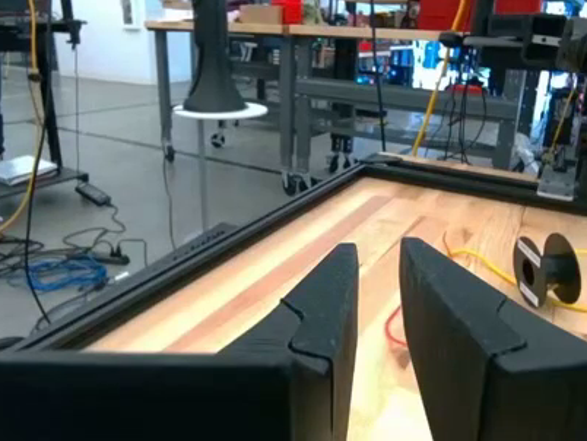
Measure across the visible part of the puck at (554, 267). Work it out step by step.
Physical size: about 6.3 cm
Endpoints: (514, 273), (577, 265)
Size in pixels = sqrt((577 - 514)^2 + (273 - 265)^2) = 64 px
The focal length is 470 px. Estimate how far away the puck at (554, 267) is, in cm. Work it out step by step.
Distance from the camera = focal length * physical size / size in pixels = 470 * 6.3 / 64 = 46.3 cm
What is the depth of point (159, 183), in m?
3.021
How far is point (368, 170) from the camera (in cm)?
82.7
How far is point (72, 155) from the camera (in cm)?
341.8
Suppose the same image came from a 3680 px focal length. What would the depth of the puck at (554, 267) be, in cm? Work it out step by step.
Distance from the camera = focal length * physical size / size in pixels = 3680 * 6.3 / 64 = 362.2 cm
